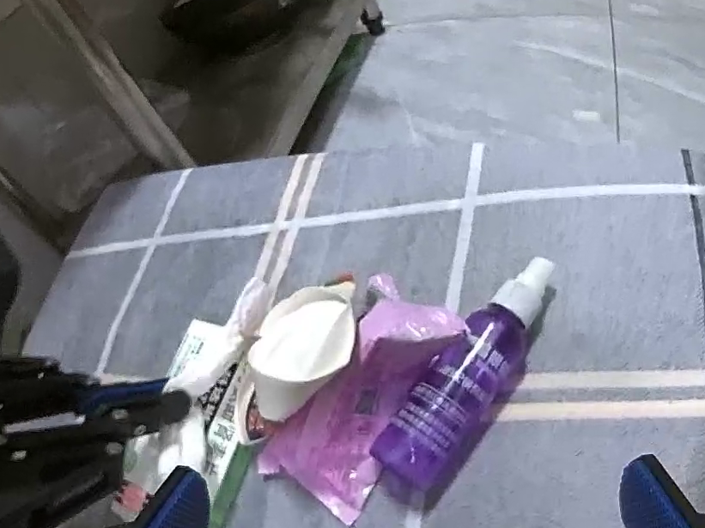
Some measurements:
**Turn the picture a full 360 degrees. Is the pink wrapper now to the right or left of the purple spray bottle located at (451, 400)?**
Left

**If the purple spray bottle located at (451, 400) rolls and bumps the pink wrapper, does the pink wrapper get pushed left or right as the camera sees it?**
Left

